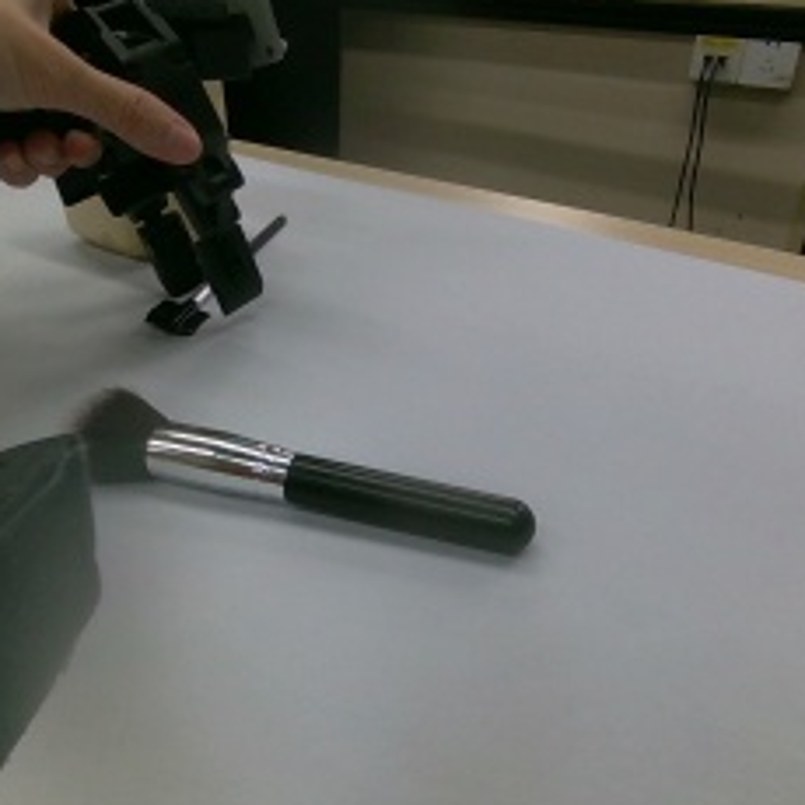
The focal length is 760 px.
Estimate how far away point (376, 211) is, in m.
0.507
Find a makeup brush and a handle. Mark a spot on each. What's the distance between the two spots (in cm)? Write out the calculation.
Makeup brush: at (145, 446), depth ~ 25.8 cm
Handle: at (474, 519), depth ~ 23.3 cm
Gap in the image plane ~ 11.1 cm
Depth gap = 25.8 - 23.3 = 2.5 cm
Straight-line distance = sqrt(gap in the image plane**2 + depth gap**2) = sqrt(11.1**2 + 2.5**2) = 11.4 cm
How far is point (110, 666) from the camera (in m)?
0.202
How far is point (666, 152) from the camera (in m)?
1.428
